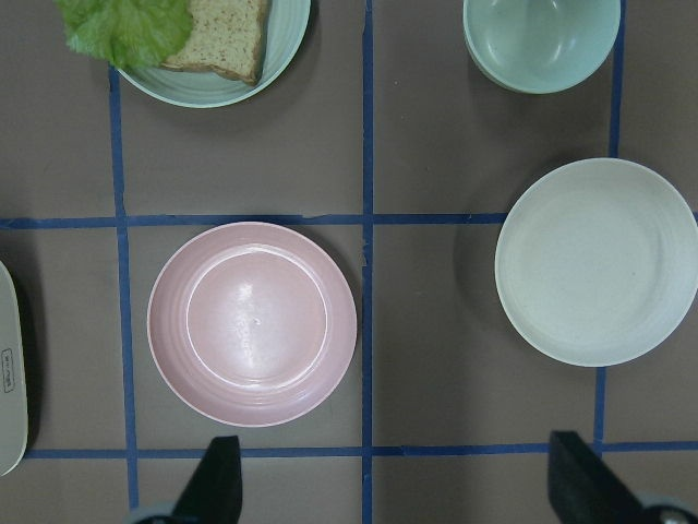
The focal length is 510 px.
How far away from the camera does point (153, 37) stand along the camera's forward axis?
1.460ft

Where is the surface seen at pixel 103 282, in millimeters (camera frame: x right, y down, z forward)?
(-247, 18, 503)

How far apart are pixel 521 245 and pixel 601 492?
0.399 m

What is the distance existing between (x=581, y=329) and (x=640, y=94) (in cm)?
23.7

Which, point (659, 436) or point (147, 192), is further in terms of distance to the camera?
point (659, 436)

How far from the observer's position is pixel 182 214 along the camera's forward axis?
49.8 cm

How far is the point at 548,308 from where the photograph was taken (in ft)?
1.650

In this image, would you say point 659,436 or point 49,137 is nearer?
point 49,137

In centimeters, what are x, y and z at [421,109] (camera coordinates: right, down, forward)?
(6.8, -15.0, 49.1)

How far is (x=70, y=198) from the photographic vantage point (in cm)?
49.3

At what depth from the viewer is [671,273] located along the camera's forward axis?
0.495m

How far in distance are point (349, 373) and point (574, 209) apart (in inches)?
10.86

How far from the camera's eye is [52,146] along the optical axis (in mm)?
488

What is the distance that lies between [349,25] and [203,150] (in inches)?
7.24

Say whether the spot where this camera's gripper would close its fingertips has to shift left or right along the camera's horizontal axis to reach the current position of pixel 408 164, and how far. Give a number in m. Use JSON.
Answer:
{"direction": "right", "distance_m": 0.043}

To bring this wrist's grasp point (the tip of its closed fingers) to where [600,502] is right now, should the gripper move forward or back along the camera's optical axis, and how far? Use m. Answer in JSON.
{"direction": "back", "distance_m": 0.045}

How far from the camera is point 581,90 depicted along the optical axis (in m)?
0.491

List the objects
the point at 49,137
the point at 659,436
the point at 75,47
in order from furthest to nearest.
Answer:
the point at 659,436
the point at 49,137
the point at 75,47

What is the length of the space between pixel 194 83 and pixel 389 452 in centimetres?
41.3

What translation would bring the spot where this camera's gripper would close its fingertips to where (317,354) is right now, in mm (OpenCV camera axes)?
(-47, 33, 349)

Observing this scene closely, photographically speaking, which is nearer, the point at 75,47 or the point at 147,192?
the point at 75,47

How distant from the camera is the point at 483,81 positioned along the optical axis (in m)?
0.489

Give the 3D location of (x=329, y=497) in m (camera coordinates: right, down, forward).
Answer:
(-0.023, 0.244, 0.529)

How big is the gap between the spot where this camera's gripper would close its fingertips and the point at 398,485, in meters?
0.409

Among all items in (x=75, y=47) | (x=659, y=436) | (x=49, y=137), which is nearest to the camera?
(x=75, y=47)

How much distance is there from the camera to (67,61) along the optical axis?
0.480 m

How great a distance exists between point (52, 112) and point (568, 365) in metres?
0.568
